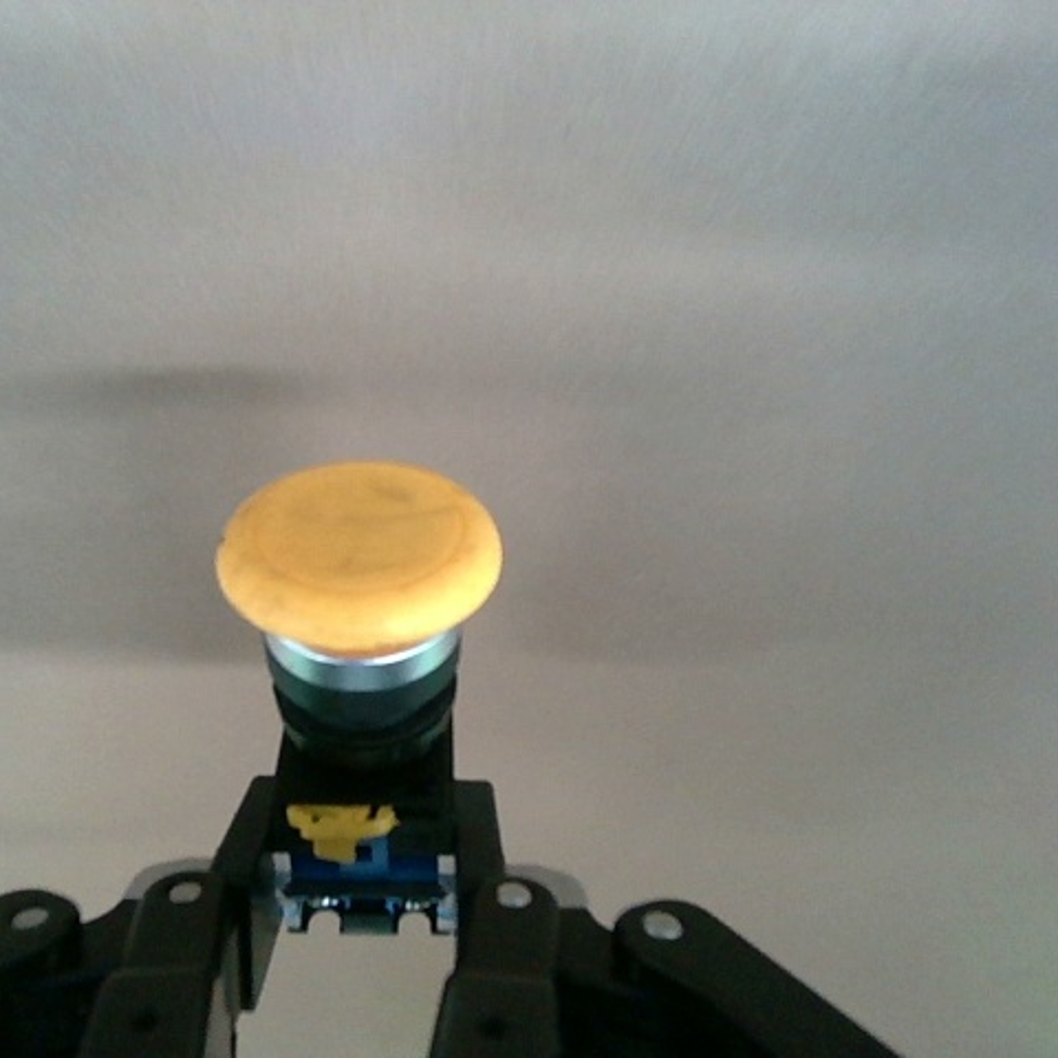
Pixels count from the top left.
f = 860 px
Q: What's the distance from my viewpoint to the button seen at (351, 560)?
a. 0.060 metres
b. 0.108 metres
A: b
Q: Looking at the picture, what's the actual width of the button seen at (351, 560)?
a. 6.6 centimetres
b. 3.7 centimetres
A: b
